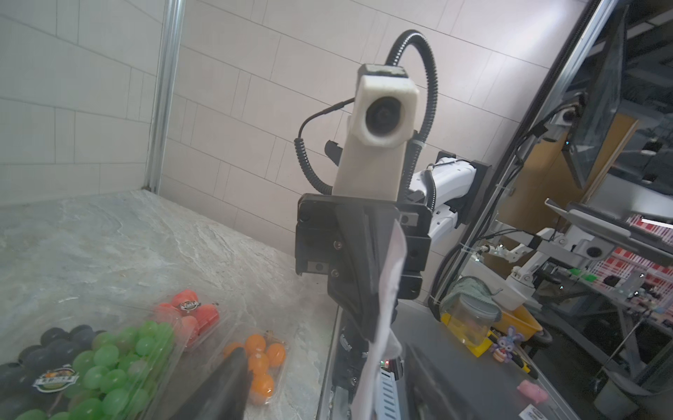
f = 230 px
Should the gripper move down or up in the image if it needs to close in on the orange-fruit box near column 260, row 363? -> down
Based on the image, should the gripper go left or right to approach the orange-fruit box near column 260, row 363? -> left
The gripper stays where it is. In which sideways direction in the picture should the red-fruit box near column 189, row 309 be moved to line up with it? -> right
